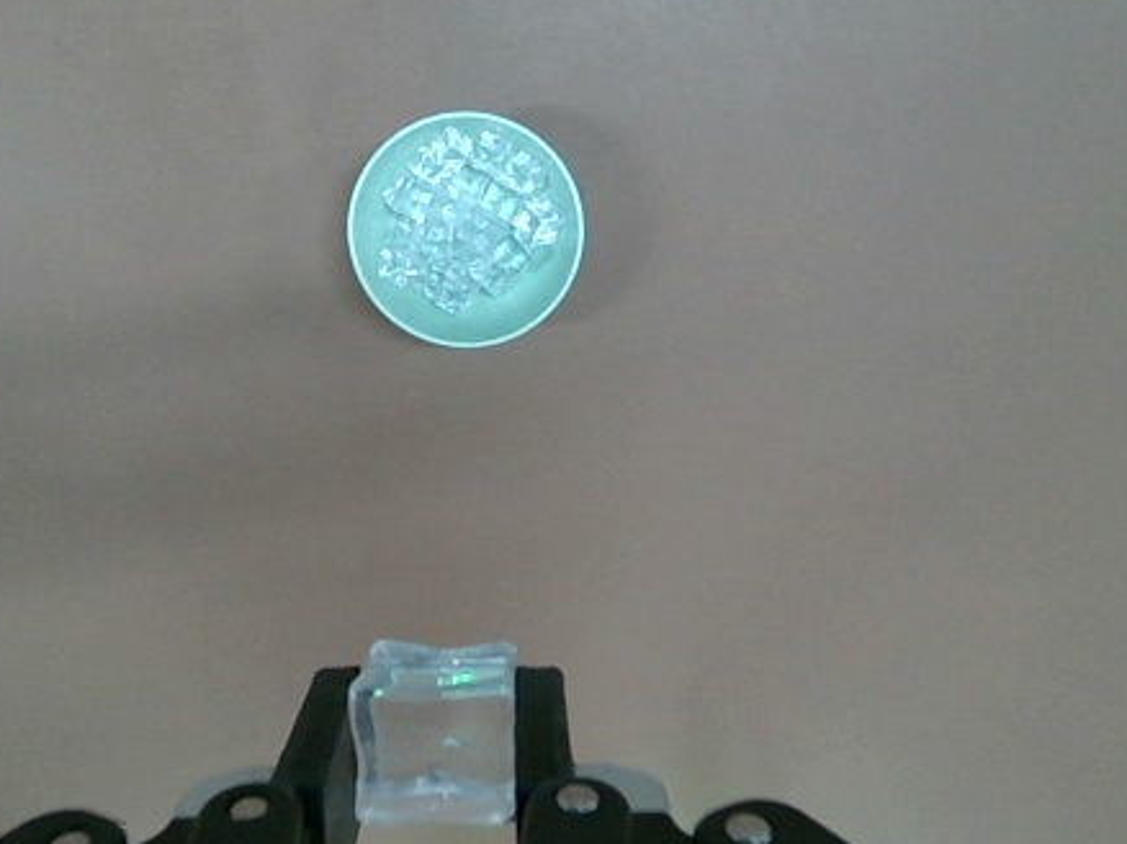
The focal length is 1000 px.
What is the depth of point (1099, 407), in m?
0.636
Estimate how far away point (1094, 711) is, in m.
0.691
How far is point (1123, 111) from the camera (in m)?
0.591
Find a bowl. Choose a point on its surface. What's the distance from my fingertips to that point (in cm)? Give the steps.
Where the fingertips would meet: at (436, 721), depth ≈ 16.4 cm
Bowl: at (369, 266), depth ≈ 58.1 cm
Ahead = object depth − fingertip depth = 58.1 − 16.4 = 41.7 cm
Right of the fingertips ≈ -6.7 cm
Down from the fingertips ≈ -11.4 cm
Distance = √(ahead² + right² + down²) = √(41.7² + (-6.7)² + (-11.4)²) = 43.7 cm
